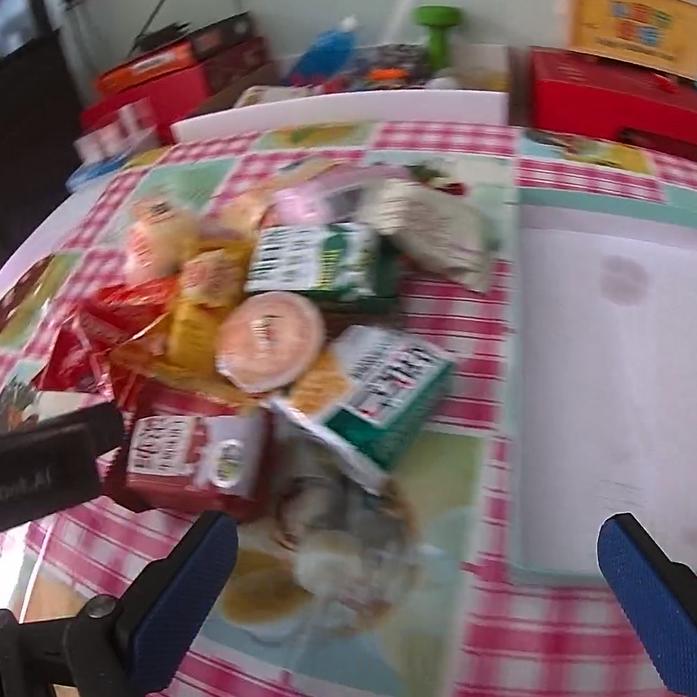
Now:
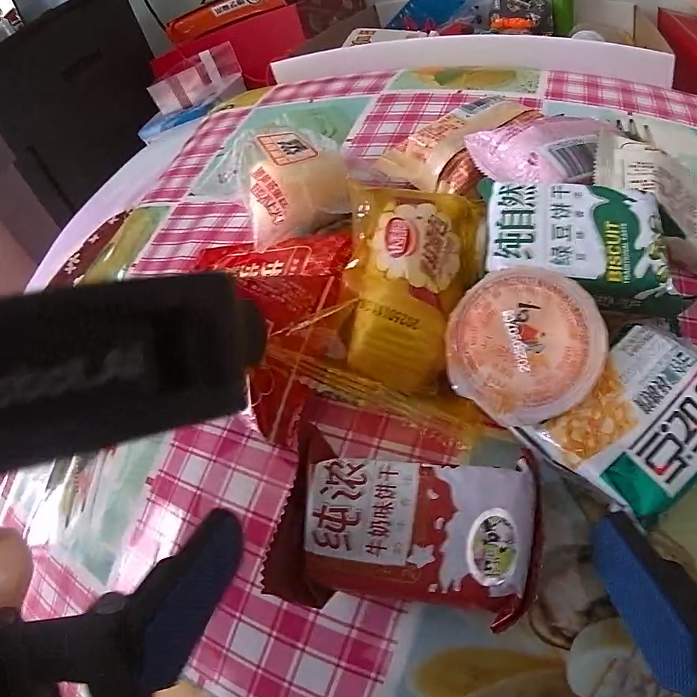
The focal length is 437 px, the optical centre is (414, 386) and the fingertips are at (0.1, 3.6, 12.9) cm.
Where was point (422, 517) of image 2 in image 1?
[191, 446]
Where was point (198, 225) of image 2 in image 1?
[101, 268]
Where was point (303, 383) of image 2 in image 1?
[142, 374]
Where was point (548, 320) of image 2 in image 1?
[279, 323]
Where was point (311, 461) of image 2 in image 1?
[138, 418]
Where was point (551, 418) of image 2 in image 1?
[281, 387]
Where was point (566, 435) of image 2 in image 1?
[299, 400]
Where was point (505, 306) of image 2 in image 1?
[254, 315]
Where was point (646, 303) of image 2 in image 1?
[362, 305]
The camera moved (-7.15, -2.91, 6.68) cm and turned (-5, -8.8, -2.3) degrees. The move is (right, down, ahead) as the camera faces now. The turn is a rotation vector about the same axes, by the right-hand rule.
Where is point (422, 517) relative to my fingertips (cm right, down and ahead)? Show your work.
Match in image 1: (191, 446)
Lens distortion: too large to triangulate
Depth by eye ~ 11.7 cm
Right of the camera = (x - centre x) * depth / focal length = (422 - 414) * 11.7 / 437 = 0.2 cm
Down from the camera = (y - centre y) * depth / focal length = (517 - 386) * 11.7 / 437 = 3.5 cm
Offset = (right, down, depth) - fingertips = (0.2, 3.5, 11.7) - (0.1, 3.6, 12.9) = (0.1, -0.1, -1.2) cm
Between the fingers? yes
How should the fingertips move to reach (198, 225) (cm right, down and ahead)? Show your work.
Match in image 1: (101, 268)
Lens distortion: too large to triangulate
Depth by eye ~ 25.7 cm
Right of the camera ~ -14.7 cm
Down from the camera ~ -11.0 cm
Offset = (right, down, depth) - fingertips = (-14.7, -11.0, 25.7) - (0.1, 3.6, 12.9) = (-14.8, -14.6, 12.8) cm
Between the fingers? no
